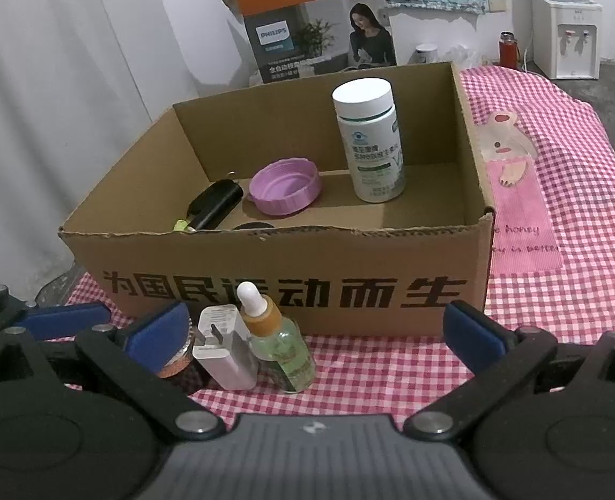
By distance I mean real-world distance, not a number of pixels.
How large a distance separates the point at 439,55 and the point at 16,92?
5.685ft

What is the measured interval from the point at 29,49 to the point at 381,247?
134.8 cm

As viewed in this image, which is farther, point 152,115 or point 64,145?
point 152,115

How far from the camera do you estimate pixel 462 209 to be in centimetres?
34.4

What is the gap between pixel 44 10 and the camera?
37.37 inches

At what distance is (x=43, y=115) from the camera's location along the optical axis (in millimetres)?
1062

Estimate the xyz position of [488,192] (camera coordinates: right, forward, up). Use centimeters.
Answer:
(9.2, 18.9, 2.8)

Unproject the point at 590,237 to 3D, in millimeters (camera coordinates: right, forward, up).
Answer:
(237, 278, 5)

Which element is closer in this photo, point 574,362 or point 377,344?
point 574,362

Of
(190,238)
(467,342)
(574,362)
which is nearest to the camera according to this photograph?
(574,362)

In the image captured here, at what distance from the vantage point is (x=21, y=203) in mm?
1050

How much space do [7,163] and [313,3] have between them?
1.073m

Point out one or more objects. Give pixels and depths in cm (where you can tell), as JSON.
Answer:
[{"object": "upright white pill bottle", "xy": [368, 140], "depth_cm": 33.2}, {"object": "purple cap", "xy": [284, 189]}, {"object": "pink checked cloth", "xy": [576, 162], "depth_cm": 33.0}, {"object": "cardboard box", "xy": [288, 258], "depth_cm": 22.9}]

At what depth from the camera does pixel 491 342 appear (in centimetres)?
9.0

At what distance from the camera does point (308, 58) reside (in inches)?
45.49

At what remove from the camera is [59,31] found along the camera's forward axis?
1028 mm

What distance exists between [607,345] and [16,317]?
240mm

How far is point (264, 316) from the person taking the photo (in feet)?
0.708
